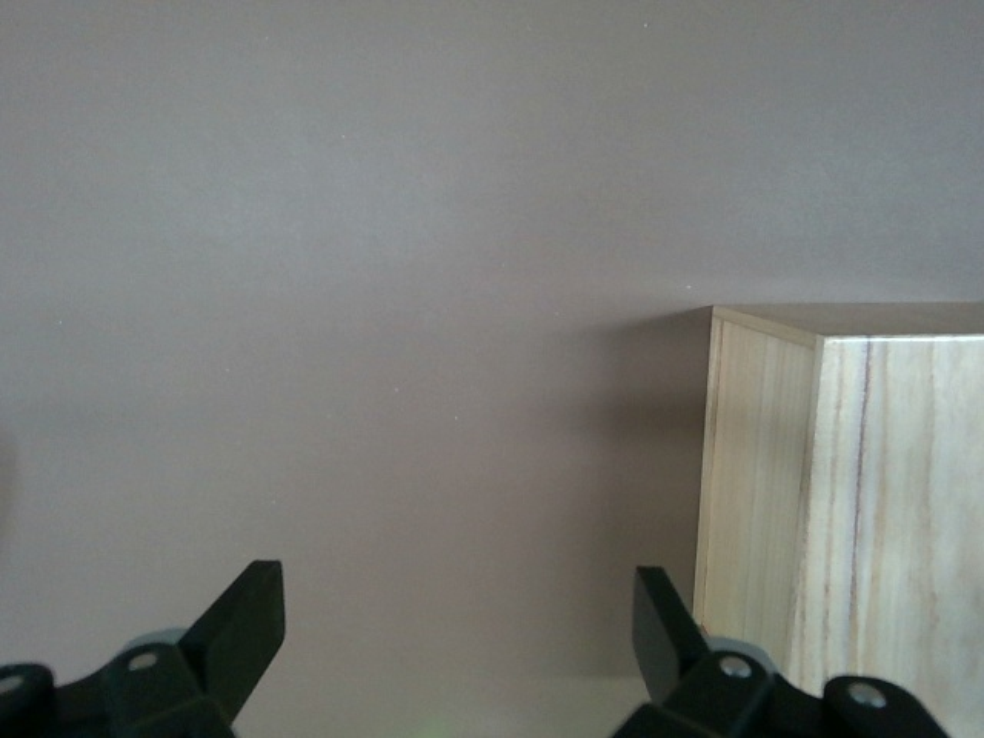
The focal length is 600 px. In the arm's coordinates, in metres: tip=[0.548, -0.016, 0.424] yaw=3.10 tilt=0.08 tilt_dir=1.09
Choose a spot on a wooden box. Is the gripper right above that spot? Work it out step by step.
Wooden box: pixel (841, 534)
Where the gripper would land: (501, 369)
Gap right in the picture ~ 0.227 m
Gap up in the picture ~ -0.080 m
Picture right, in the arm's axes = (cos(yaw), sin(yaw)) = (cos(3.10), sin(3.10)) = (-0.999, 0.042)
Picture up, in the arm's axes = (-sin(yaw), cos(yaw)) = (-0.042, -0.999)
Move = gap right * picture right + gap up * picture up = 0.227 * (-0.999, 0.042) + (-0.080) * (-0.042, -0.999) = (-0.223, 0.089) m
Target = tip + move = (0.548, -0.016) + (-0.223, 0.089) = (0.325, 0.073) m
Length of the move = sqrt((-0.223)**2 + 0.089**2) = 0.240 m
Lined up (within 0.02 m)? 0.240 >= 0.02, so no
